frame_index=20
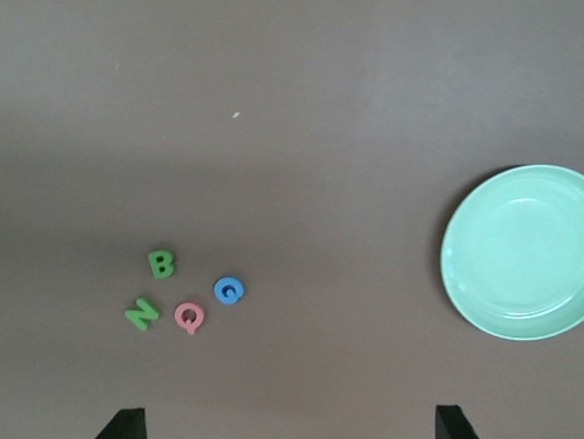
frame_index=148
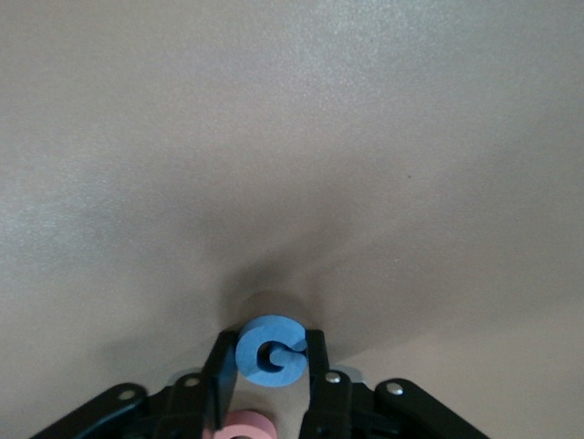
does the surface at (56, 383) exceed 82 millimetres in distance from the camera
Yep.
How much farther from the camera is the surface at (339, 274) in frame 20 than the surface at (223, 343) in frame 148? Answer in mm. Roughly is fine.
412 millimetres.
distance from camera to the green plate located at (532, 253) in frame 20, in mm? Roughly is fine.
534 millimetres.
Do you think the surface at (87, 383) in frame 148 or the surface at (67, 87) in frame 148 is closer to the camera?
The surface at (67, 87) in frame 148.
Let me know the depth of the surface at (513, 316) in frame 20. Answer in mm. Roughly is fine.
544 millimetres.
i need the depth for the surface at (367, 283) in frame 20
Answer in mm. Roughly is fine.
556 millimetres.
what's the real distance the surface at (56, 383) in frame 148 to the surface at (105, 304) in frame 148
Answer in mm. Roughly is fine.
48 millimetres.
